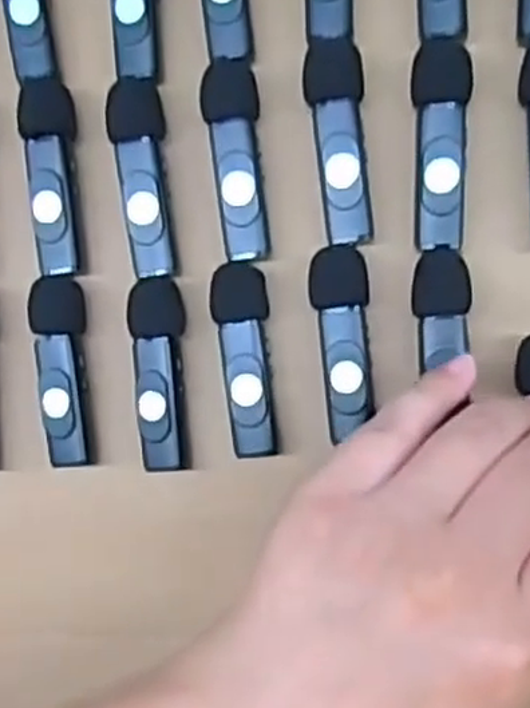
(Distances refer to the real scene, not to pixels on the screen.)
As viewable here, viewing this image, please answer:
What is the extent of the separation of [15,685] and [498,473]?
19.1 centimetres

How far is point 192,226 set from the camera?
0.321 metres

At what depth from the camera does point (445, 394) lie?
0.865 ft

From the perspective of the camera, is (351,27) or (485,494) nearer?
(485,494)

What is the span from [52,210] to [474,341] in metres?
0.147

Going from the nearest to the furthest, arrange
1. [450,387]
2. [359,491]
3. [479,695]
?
[479,695] < [359,491] < [450,387]

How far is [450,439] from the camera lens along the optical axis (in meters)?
0.243

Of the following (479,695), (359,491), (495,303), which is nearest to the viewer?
(479,695)

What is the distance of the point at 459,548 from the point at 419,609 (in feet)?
0.060

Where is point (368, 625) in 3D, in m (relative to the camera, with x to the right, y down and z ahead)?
(0.026, 0.067, 0.220)

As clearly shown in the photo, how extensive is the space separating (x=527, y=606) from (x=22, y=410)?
0.188 metres

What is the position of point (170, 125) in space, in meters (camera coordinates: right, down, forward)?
(-0.033, -0.078, 0.319)

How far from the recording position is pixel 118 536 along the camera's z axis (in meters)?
0.312

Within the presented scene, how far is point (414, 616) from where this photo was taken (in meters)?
0.217

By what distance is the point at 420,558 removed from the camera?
221mm

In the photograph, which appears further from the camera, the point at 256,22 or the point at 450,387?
the point at 256,22

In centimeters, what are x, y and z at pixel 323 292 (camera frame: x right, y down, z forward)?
(1.9, -2.0, 30.2)

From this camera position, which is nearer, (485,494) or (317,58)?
(485,494)

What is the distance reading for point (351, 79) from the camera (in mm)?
306

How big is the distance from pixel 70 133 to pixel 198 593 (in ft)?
0.539

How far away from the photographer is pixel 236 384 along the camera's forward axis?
30.0 centimetres

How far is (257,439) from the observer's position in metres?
0.302

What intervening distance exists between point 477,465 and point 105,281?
0.151 metres
